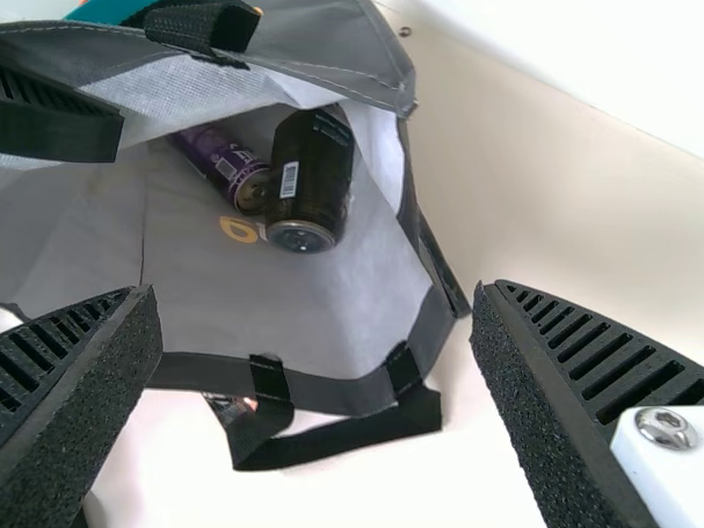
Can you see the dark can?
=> yes
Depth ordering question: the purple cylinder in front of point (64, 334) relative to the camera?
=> no
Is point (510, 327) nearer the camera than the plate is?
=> plate not found
